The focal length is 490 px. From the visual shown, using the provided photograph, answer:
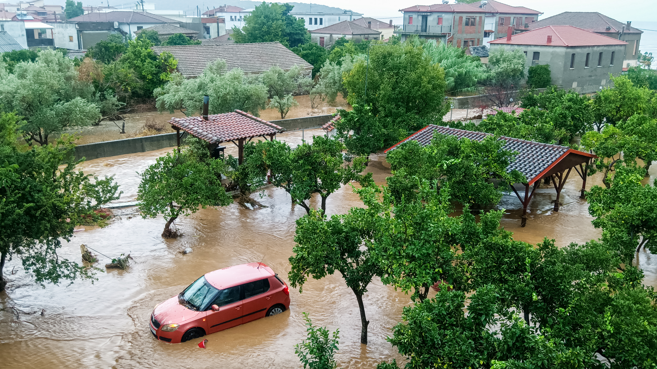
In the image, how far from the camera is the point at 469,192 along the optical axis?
1573cm

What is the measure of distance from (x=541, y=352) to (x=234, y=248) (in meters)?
12.0

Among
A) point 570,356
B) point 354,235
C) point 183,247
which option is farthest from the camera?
point 183,247

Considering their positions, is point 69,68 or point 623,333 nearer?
point 623,333

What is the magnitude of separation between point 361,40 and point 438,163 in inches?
2352

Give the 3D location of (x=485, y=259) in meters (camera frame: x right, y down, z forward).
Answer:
(2.79, 1.34, 8.63)

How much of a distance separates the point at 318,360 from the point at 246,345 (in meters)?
3.56

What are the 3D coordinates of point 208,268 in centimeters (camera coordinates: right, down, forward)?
(-381, 265, 1534)

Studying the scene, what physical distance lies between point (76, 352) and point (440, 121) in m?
20.7

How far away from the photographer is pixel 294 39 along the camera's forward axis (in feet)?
213

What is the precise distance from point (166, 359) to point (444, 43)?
59.9m

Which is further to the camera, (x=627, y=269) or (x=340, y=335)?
(x=340, y=335)

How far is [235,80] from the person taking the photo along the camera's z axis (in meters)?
32.2

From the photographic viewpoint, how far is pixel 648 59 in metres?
75.6

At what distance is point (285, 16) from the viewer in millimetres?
66562

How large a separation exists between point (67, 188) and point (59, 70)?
22.0 metres

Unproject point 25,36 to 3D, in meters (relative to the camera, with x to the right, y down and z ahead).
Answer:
(-43.04, -20.98, 68.81)

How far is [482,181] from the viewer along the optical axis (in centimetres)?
1596

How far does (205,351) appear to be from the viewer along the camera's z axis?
11.1m

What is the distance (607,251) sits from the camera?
9359 millimetres

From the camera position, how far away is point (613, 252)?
34.0 feet

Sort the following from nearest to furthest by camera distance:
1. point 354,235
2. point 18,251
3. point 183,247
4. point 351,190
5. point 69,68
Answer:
point 354,235
point 18,251
point 183,247
point 351,190
point 69,68

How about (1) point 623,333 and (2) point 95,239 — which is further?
(2) point 95,239
